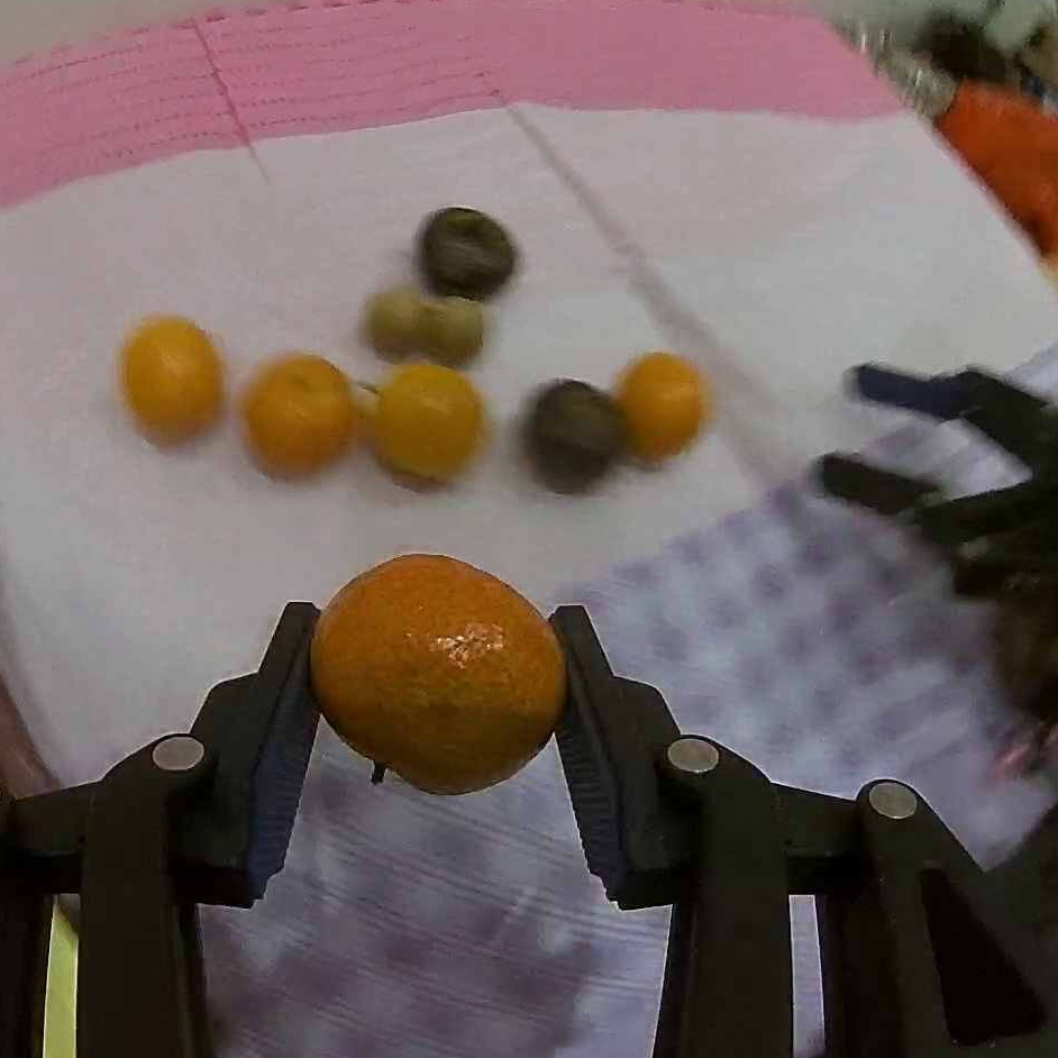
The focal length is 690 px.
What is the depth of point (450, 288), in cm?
28.1
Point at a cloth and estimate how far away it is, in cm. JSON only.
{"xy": [767, 672], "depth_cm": 23.1}
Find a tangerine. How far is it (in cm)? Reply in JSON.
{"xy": [438, 674], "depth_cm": 9.2}
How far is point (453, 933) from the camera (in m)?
0.169
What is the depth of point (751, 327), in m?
0.315
